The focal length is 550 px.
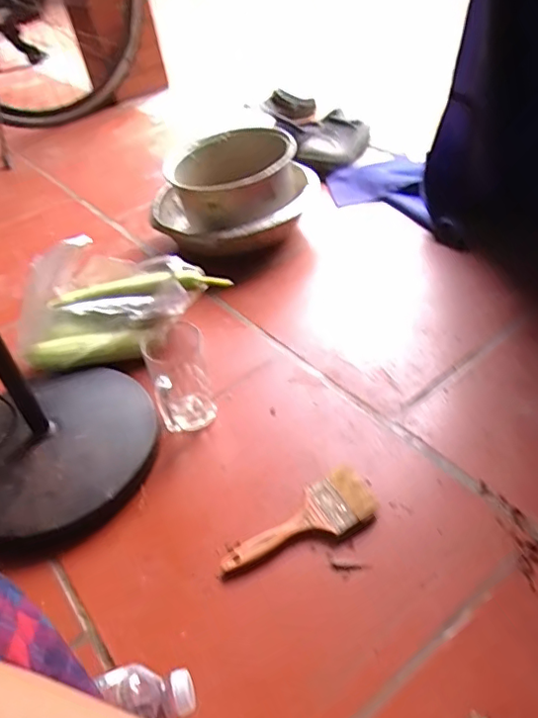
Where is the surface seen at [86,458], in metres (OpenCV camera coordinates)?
(-0.220, 0.120, 0.663)

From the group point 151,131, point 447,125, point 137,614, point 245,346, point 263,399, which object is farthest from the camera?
point 151,131

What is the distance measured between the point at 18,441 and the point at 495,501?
564 mm

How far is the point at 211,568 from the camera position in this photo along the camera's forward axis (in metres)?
0.579

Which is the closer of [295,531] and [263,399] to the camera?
[295,531]

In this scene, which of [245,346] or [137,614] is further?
[245,346]

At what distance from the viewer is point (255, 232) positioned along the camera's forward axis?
95.4 centimetres

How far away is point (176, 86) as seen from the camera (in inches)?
75.69

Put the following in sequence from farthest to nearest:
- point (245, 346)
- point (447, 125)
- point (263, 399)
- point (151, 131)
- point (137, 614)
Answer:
point (151, 131) > point (447, 125) > point (245, 346) > point (263, 399) > point (137, 614)

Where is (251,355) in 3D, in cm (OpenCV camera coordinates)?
(-2.6, -0.5, 82.6)

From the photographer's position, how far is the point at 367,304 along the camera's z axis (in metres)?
1.133

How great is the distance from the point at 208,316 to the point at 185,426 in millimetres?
228

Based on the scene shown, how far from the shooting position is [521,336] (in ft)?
2.617

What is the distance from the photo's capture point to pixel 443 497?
2.025 ft

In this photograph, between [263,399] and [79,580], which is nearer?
[79,580]

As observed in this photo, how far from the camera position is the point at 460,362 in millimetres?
775

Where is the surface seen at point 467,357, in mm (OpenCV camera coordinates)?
(281, -2, 779)

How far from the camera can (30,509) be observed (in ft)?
2.048

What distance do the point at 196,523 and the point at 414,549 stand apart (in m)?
0.239

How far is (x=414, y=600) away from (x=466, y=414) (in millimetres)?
261

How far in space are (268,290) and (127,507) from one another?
0.494m

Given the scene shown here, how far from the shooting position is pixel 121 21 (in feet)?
5.532

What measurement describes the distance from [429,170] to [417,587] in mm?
778
